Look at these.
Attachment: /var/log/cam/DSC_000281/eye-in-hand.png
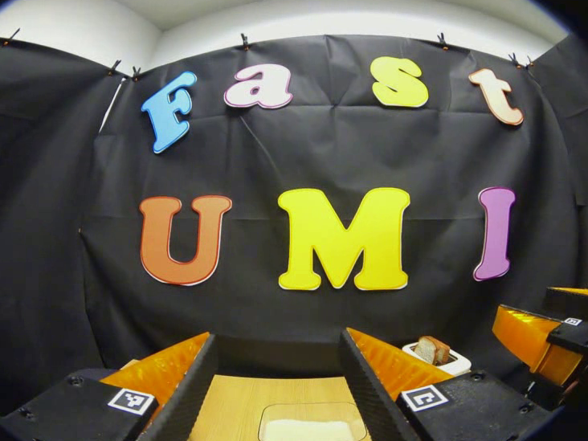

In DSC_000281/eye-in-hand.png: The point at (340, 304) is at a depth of 23.0 in.
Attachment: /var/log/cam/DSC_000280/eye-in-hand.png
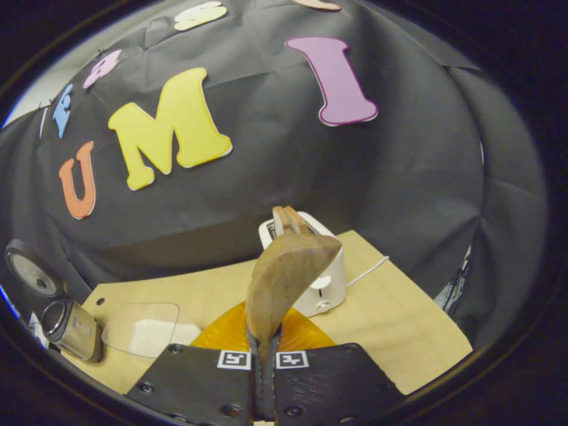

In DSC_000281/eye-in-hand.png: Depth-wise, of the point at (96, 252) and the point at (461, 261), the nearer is the point at (461, 261).
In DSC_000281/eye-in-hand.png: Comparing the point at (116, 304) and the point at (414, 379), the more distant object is the point at (116, 304).
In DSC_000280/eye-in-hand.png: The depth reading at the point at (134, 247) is 20.2 in.
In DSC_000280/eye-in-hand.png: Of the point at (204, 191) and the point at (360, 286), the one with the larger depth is the point at (204, 191).
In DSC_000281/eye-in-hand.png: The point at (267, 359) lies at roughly 23.8 in from the camera.
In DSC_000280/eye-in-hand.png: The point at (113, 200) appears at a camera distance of 17.8 in.
